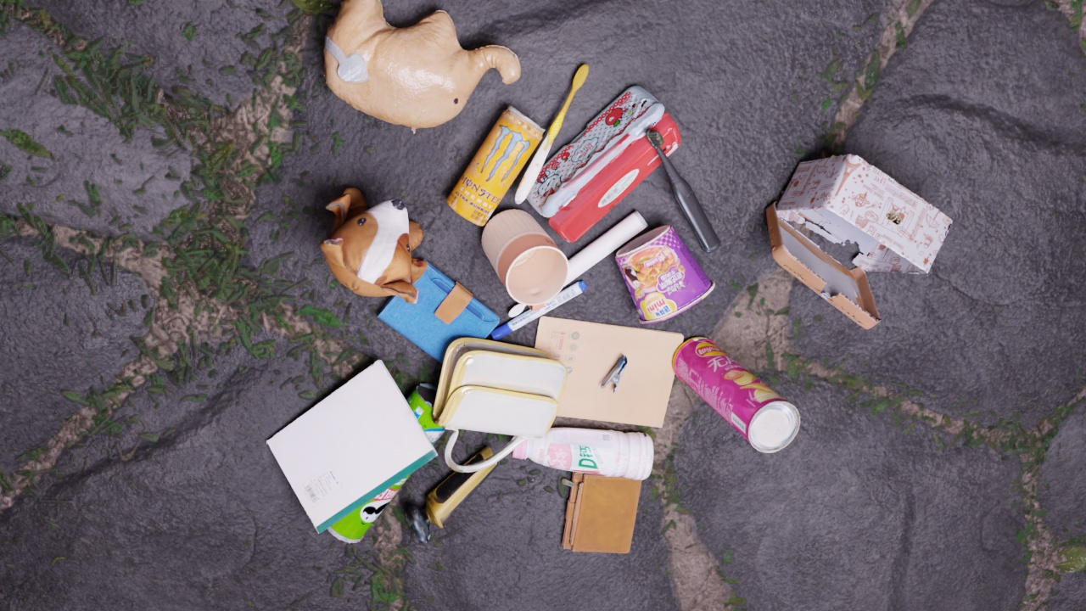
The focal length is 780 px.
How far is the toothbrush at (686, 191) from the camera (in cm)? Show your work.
Edge pixels: (647, 130), (714, 251)
True span across the line of sight ≈ 17.5 cm
Span in the image = √((714 − 647)² + (251 − 130)²) = 138 px
Distance from the camera = focal length × true span / span in the image = 780 × 17.5 / 138 = 98.9 cm
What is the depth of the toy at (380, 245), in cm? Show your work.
Edge pixels: (358, 188), (358, 294)
True span across the line of sight ≈ 12.5 cm
Span in the image = 294 − 188 = 106 px
Distance from the camera = focal length × true span / span in the image = 780 × 12.5 / 106 = 92.0 cm
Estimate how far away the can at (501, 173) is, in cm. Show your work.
Edge pixels: (528, 117), (461, 217)
True span across the line of sight ≈ 15.0 cm
Span in the image = √((528 − 461)² + (217 − 117)²) = 120 px
Distance from the camera = focal length × true span / span in the image = 780 × 15.0 / 120 = 97.5 cm
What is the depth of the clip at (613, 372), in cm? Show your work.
Edge pixels: (624, 355), (604, 388)
True span across the line of sight ≈ 5.4 cm
Span in the image = √((624 − 604)² + (388 − 355)²) = 39 px
Distance from the camera = focal length × true span / span in the image = 780 × 5.4 / 39 = 108.0 cm
